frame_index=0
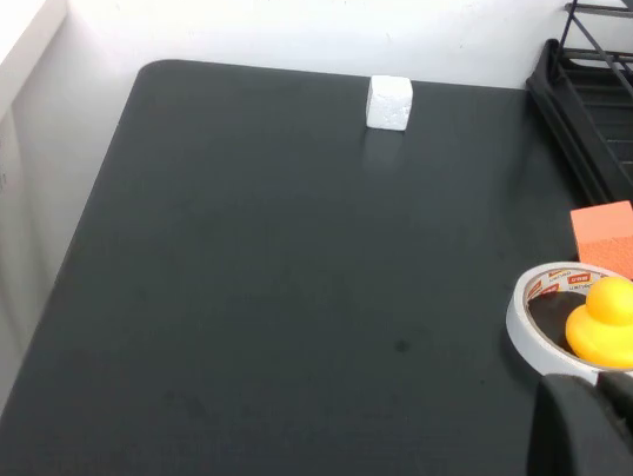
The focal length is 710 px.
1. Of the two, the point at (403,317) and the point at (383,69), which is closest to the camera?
the point at (403,317)
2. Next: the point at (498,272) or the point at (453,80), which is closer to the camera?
the point at (498,272)
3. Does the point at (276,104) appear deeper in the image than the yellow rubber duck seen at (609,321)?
yes
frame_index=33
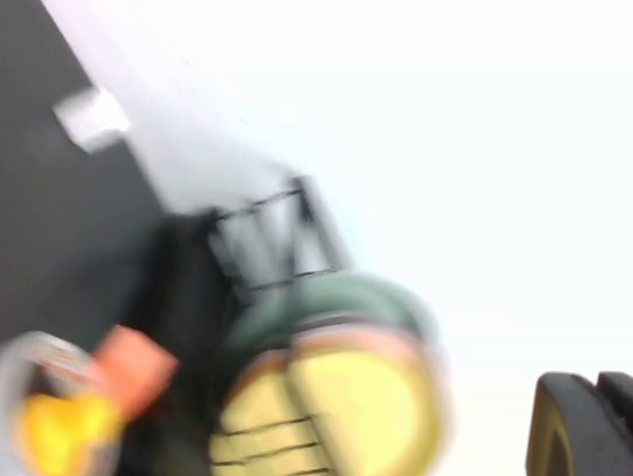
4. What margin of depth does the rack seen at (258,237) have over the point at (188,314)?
11.8 centimeters
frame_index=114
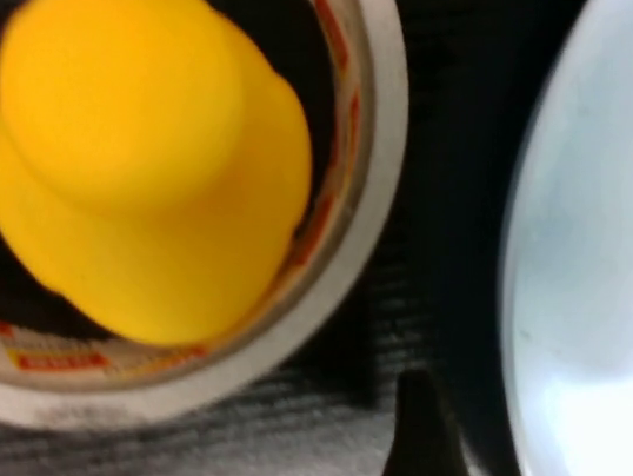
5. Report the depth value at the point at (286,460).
14.2 centimeters
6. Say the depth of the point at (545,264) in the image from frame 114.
14.0 centimeters
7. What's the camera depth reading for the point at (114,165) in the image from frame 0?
53.1 centimeters
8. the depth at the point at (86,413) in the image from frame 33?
40.6 centimeters
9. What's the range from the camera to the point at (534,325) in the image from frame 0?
42.2 centimeters
